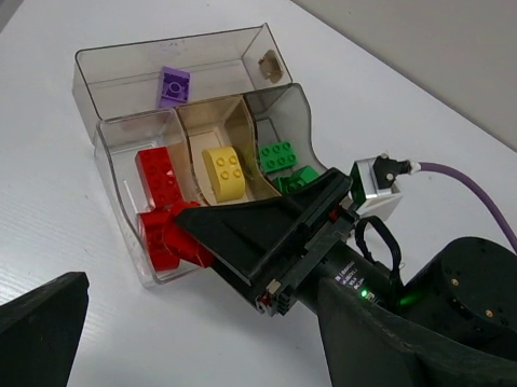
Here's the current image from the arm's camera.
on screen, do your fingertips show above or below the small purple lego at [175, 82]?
below
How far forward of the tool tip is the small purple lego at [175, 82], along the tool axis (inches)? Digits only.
14.1
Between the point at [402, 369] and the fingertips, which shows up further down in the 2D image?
the point at [402, 369]
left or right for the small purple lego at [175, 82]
left
